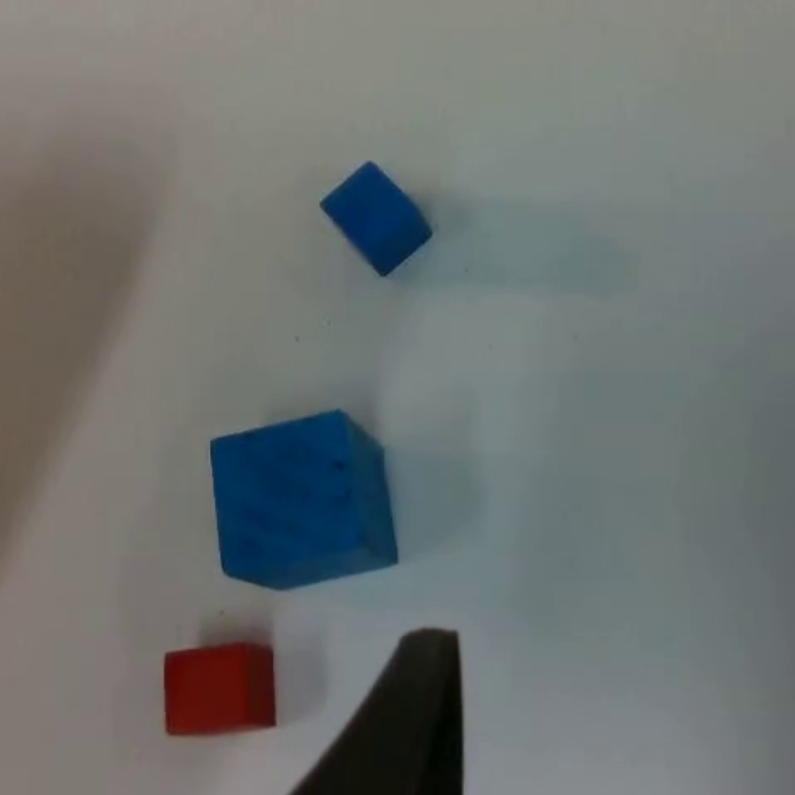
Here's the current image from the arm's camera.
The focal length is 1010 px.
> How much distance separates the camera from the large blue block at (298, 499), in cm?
About 34.6 cm
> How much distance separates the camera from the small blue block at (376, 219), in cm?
About 39.8 cm
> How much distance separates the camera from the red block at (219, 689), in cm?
About 35.2 cm
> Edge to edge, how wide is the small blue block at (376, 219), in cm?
About 3.9 cm
